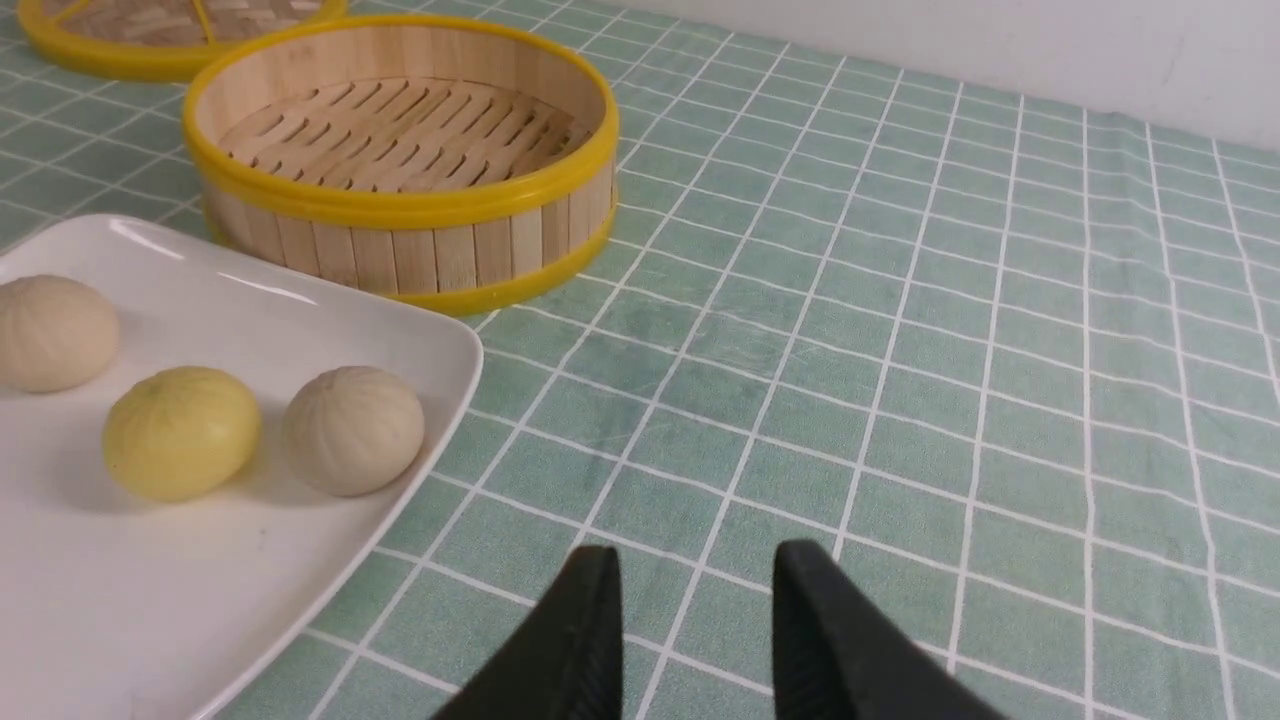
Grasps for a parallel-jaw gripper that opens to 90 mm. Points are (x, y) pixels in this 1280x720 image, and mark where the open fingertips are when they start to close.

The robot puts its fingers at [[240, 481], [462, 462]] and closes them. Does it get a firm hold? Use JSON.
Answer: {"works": false, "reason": "blocked"}

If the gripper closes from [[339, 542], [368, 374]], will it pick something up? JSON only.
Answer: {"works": true}

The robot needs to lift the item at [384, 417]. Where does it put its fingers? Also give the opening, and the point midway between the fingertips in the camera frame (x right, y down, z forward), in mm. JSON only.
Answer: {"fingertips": [[289, 534], [411, 372]], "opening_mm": 88, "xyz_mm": [-118, 27, 355]}

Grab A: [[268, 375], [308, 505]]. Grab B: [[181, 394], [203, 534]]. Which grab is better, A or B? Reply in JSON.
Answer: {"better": "B", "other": "slips"}

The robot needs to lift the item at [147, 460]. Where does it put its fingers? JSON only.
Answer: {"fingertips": [[74, 489], [290, 409]]}

